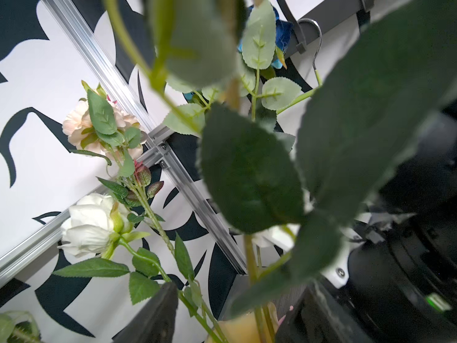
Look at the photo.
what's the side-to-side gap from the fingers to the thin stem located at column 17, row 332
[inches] 7.3in to the left
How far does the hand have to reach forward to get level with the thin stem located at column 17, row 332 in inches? approx. 1.5in
